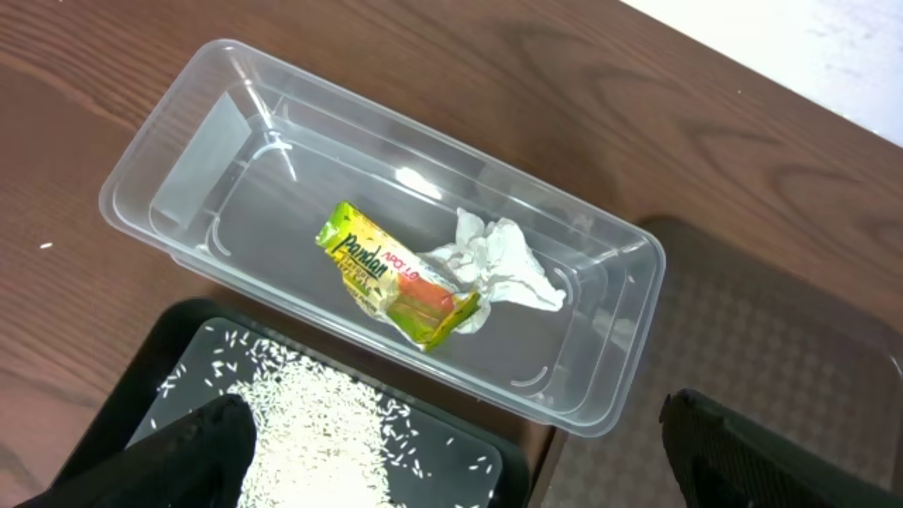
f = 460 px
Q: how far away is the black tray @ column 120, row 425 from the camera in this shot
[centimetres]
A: The estimated depth of the black tray @ column 120, row 425 from the camera is 30.2 cm.
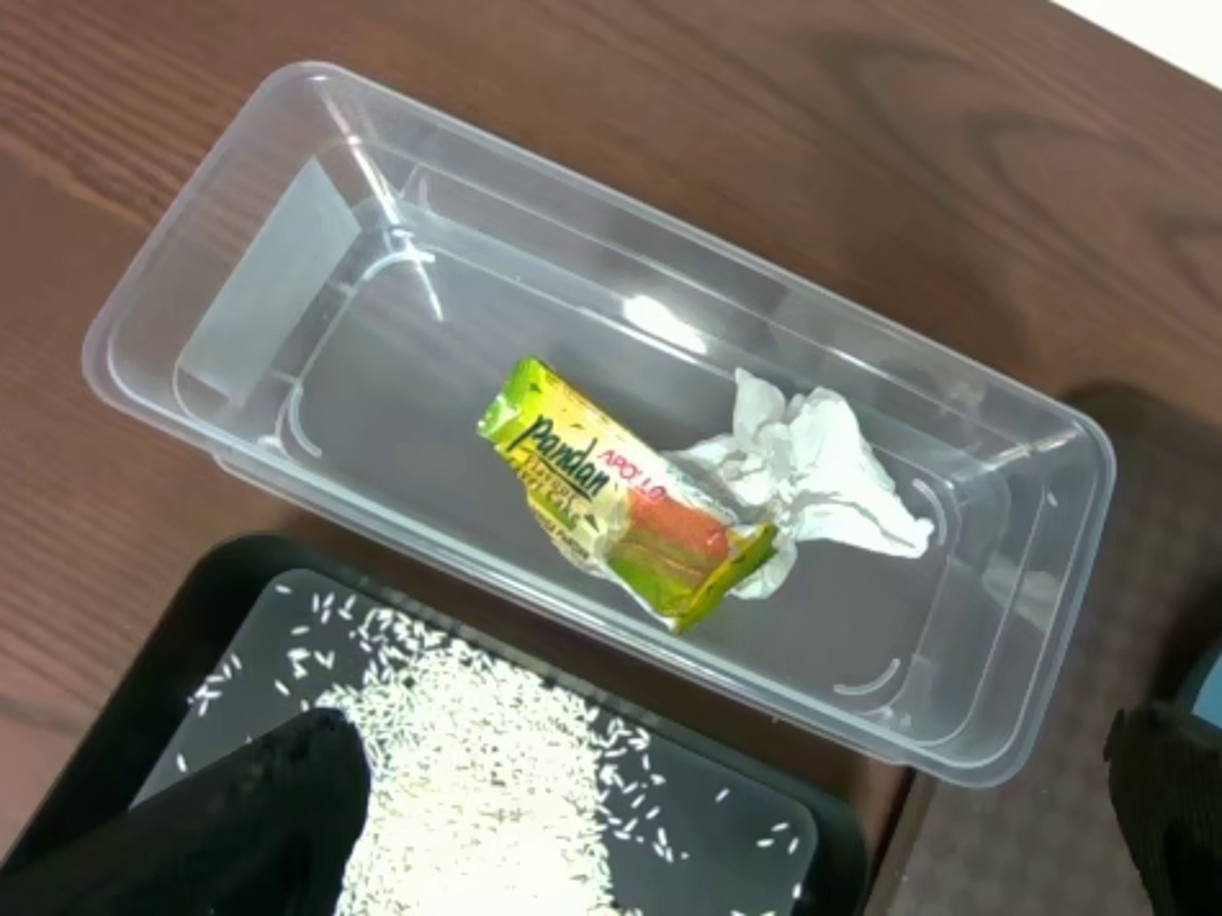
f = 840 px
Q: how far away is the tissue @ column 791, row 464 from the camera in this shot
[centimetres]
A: The estimated depth of the tissue @ column 791, row 464 from the camera is 33.9 cm.
